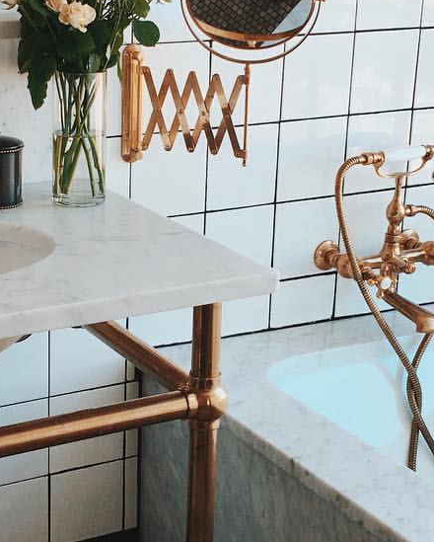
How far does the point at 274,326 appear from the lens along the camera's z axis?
2.32 m

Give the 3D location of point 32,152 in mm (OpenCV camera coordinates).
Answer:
(-318, -204, 1971)

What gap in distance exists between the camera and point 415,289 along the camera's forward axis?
2473 millimetres

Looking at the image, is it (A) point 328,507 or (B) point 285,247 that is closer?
(A) point 328,507

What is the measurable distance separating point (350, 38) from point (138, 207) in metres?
0.65

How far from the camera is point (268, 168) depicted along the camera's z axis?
222 cm

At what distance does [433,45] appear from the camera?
2.34m

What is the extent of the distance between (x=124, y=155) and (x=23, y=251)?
0.41m

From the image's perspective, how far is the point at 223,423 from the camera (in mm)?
1934

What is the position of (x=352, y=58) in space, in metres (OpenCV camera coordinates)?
(0.26, -0.41, 2.25)

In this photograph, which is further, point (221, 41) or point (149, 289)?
point (221, 41)

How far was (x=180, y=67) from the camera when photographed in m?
2.07

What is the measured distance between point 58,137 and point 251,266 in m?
0.43

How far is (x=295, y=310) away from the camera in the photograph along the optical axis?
2339 mm

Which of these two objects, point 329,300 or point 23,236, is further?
point 329,300

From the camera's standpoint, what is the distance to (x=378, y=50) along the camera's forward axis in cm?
227

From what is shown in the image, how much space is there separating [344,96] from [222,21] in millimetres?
344

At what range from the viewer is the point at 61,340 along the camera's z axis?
2093 millimetres

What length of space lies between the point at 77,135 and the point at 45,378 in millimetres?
512

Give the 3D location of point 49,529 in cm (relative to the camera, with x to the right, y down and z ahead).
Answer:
(-32, 49, 219)

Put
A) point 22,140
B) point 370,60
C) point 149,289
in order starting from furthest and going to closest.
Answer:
point 370,60 > point 22,140 > point 149,289

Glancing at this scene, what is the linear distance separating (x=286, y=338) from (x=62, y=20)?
859mm

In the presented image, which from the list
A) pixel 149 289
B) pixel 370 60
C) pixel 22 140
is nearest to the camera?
pixel 149 289
